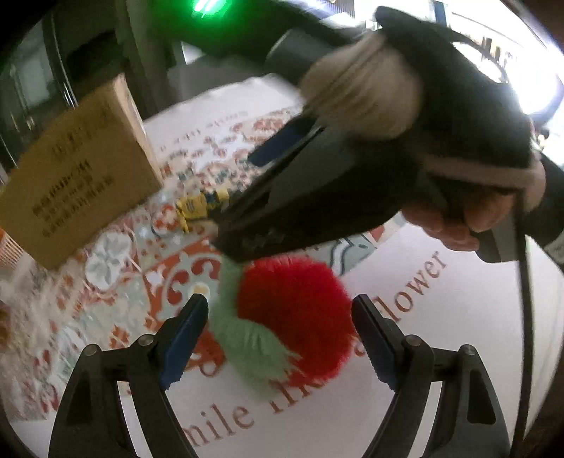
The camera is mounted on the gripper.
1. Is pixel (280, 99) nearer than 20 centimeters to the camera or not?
No
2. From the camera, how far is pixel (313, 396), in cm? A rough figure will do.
11 centimeters
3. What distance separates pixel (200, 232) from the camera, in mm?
192 millimeters
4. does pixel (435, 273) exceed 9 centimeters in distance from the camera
Yes
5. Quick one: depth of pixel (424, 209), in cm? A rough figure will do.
6 centimeters
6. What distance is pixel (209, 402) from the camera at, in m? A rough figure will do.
0.11 meters
